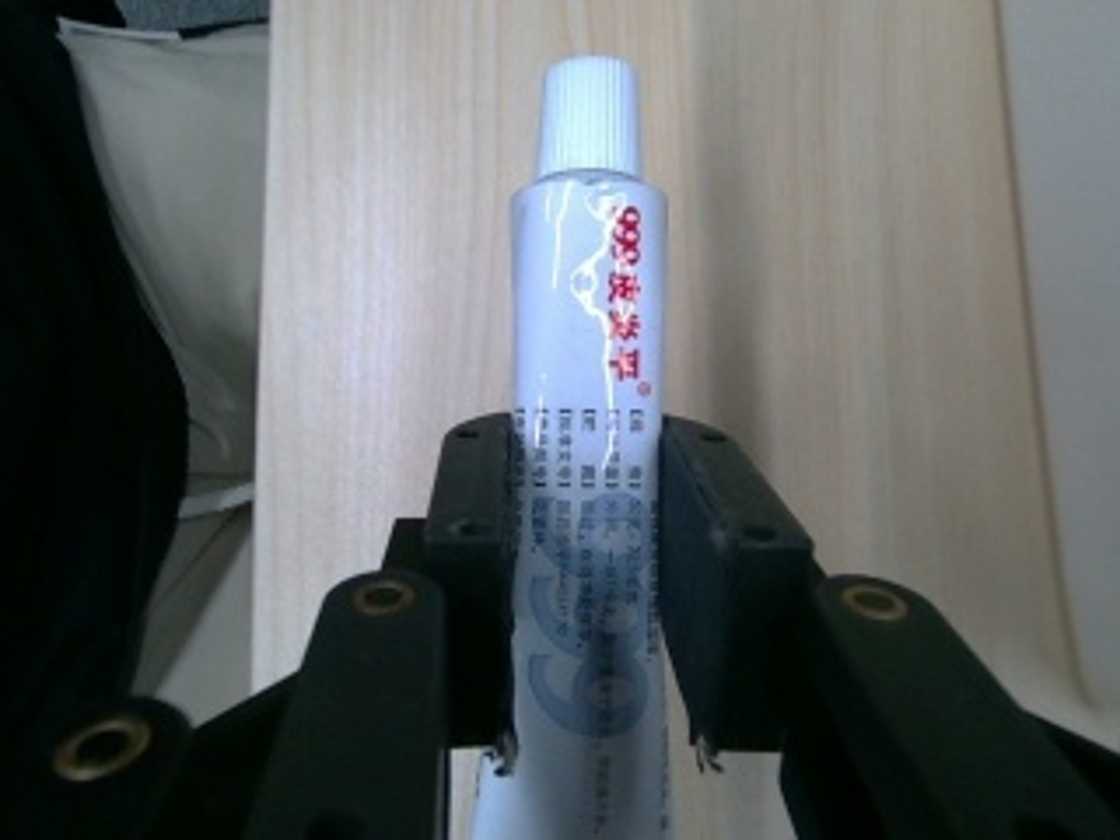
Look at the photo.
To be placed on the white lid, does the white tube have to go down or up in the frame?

up

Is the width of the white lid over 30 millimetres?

nope

